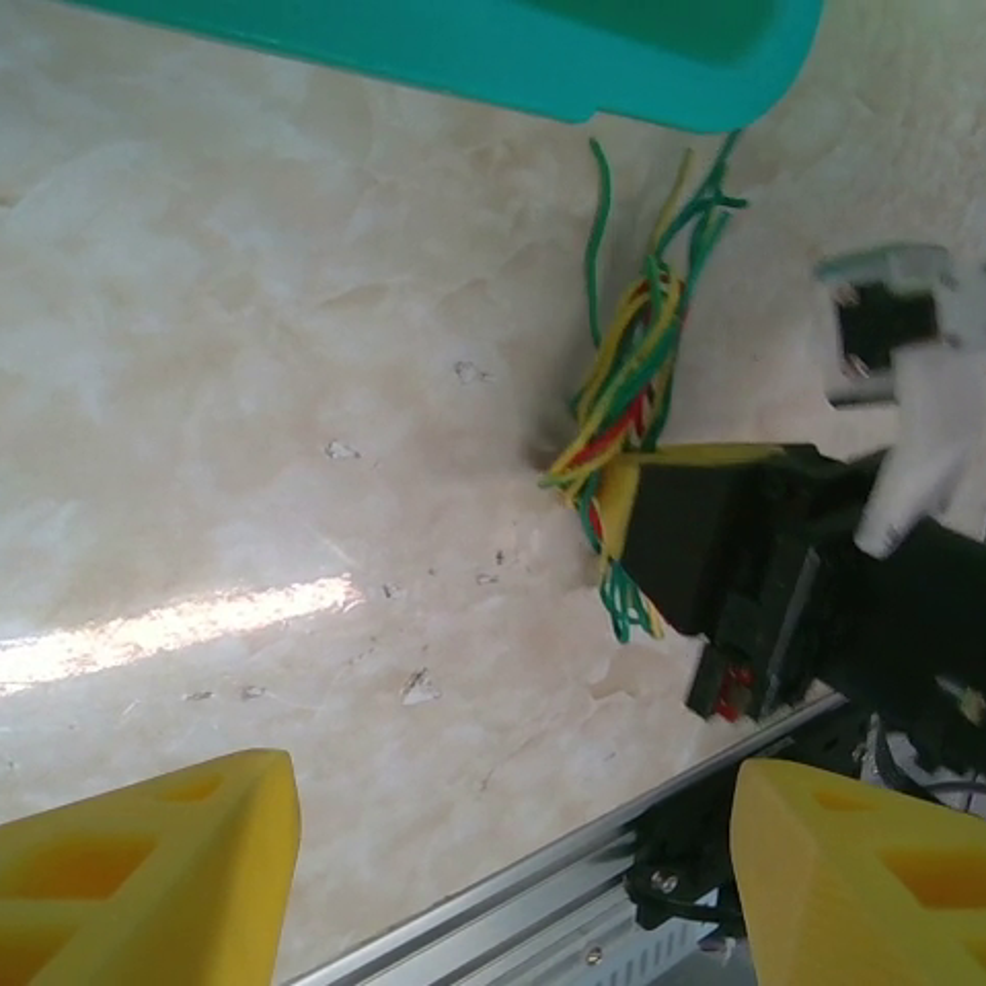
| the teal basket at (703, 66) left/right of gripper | right |
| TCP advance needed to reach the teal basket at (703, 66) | 11.2 centimeters |
